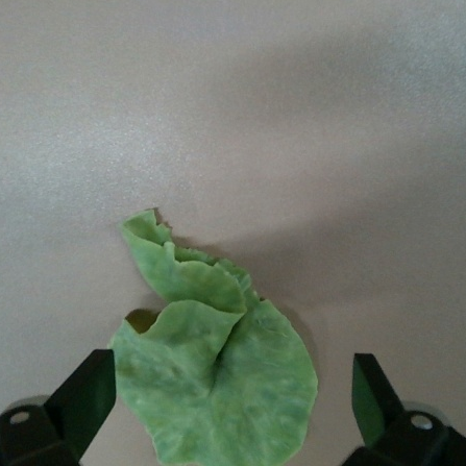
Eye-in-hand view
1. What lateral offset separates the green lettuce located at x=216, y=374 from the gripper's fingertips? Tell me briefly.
0.5 inches left, roughly.
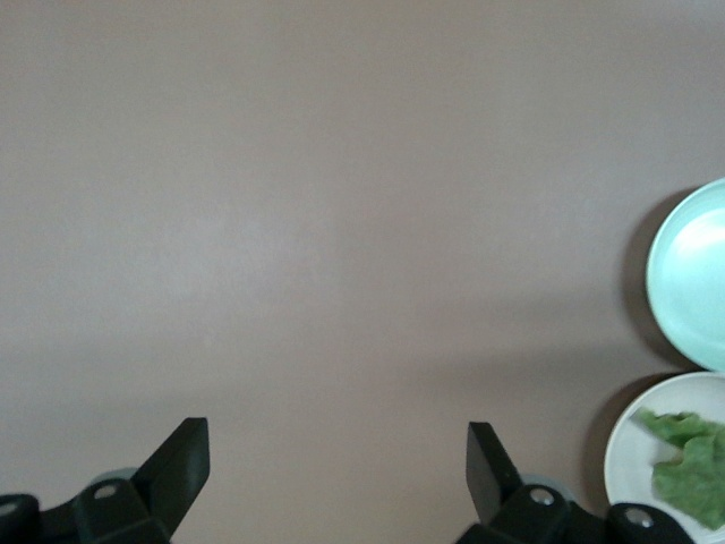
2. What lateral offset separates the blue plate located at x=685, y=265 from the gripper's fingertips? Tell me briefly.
13.2 inches right, roughly.
